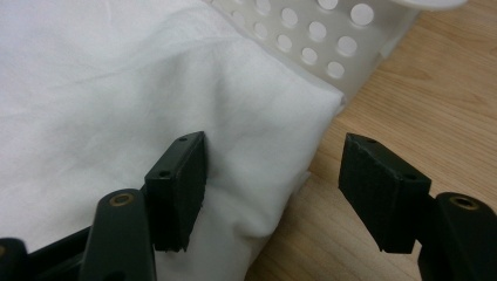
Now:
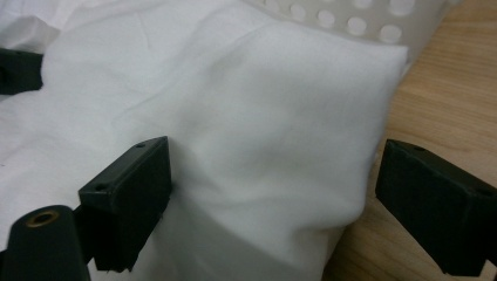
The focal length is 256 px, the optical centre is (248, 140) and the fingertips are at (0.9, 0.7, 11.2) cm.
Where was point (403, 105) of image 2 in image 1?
[338, 135]
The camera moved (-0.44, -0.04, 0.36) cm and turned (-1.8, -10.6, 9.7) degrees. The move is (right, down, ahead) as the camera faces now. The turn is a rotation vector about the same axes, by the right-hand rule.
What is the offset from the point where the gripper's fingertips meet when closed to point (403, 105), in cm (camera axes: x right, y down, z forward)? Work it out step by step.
Same point in image 1: (338, 135)
Lens distortion: small, but the shift is too small to rely on once the turn is undone
Depth: about 13.5 cm
Right of the camera = (x - centre x) * depth / focal length = (403 - 248) * 13.5 / 256 = 8.2 cm
Down from the camera = (y - centre y) * depth / focal length = (105 - 140) * 13.5 / 256 = -1.8 cm
Offset = (right, down, depth) - fingertips = (8.2, -1.8, 13.5) - (0.9, 0.7, 11.2) = (7.3, -2.5, 2.3) cm
Between the fingers? no
